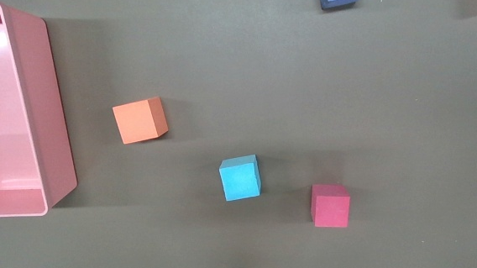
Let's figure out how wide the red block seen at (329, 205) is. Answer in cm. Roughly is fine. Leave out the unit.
7

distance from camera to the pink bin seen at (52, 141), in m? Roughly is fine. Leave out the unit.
0.54

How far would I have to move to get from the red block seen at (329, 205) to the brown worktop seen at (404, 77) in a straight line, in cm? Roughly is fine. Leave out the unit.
26

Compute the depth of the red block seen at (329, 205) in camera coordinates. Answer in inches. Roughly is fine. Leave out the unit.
22

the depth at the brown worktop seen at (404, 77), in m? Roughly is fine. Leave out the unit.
0.57

